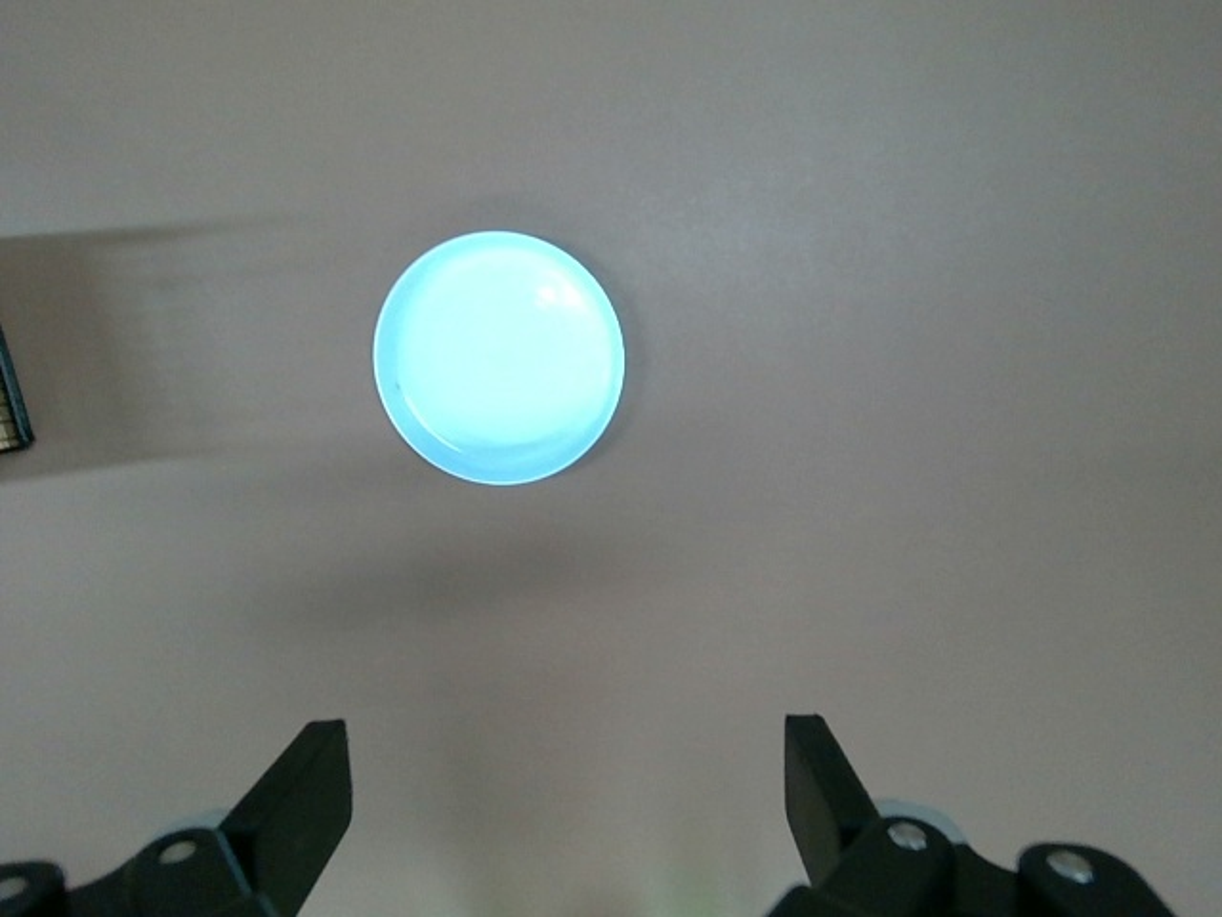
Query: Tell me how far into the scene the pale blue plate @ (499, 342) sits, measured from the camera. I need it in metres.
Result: 0.554
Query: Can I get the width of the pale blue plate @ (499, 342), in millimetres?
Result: 185
